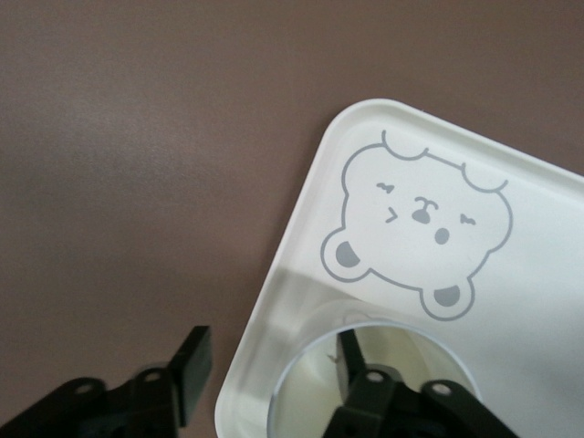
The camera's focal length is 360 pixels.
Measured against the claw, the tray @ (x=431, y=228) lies right.
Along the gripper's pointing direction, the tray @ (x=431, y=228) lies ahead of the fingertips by 1.8 in.
